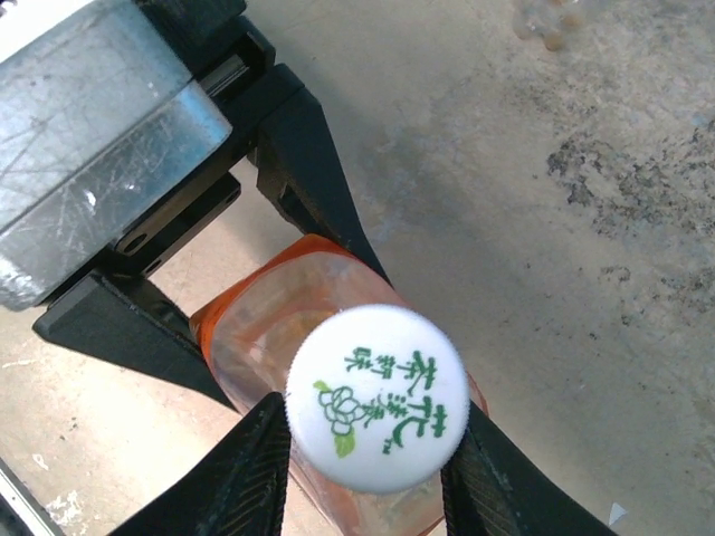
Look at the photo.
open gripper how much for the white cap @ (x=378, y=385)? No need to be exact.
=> 28mm.
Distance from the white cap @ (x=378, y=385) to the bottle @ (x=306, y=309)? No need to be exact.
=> 63mm.
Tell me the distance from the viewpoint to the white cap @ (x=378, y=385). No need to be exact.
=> 66mm.
